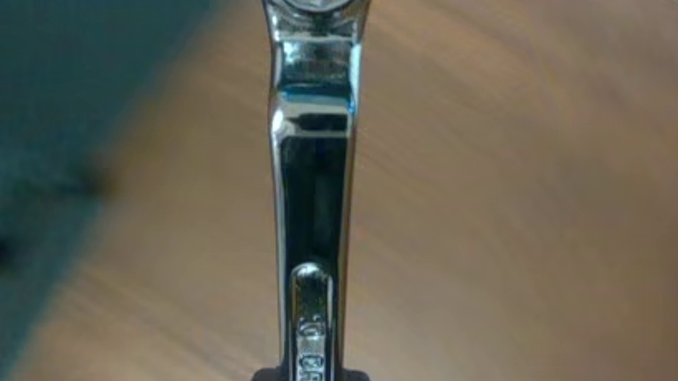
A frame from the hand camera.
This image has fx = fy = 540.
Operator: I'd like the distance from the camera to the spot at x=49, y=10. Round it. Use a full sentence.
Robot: Measured from the camera, the spot at x=49, y=10 is 32 cm away.
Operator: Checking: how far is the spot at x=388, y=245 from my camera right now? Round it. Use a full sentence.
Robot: The scene depth at the spot at x=388, y=245 is 38 cm.
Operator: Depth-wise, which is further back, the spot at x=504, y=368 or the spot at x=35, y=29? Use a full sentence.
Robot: Of the spot at x=504, y=368 and the spot at x=35, y=29, the one farther from the camera is the spot at x=504, y=368.
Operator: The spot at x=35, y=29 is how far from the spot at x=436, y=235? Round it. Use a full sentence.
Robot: The spot at x=436, y=235 and the spot at x=35, y=29 sit about 29 cm from each other.
